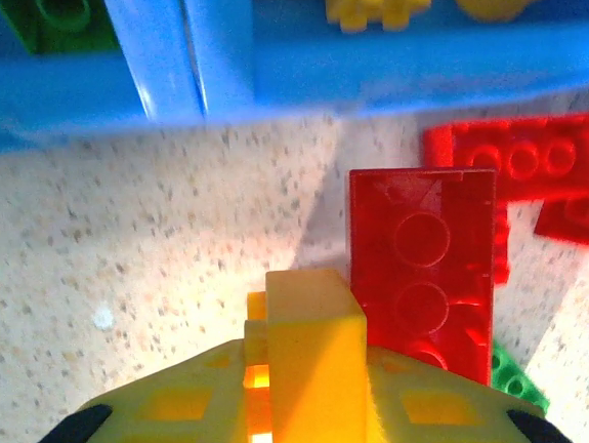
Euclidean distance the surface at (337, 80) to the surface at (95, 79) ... 5.5 cm
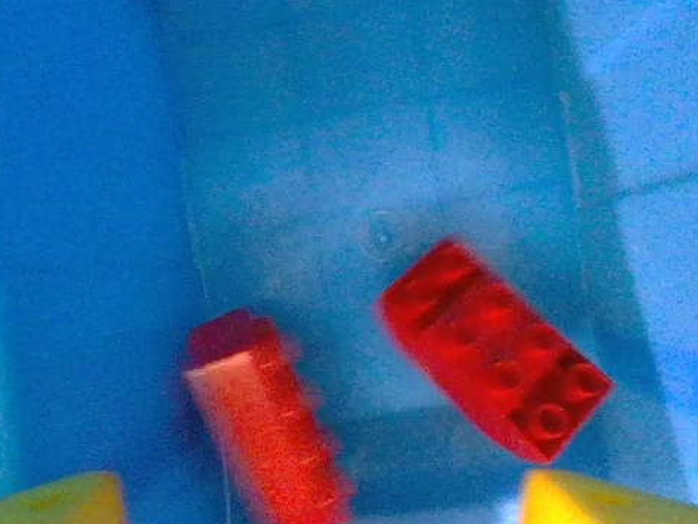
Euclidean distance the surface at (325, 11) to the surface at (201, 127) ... 5.6 cm
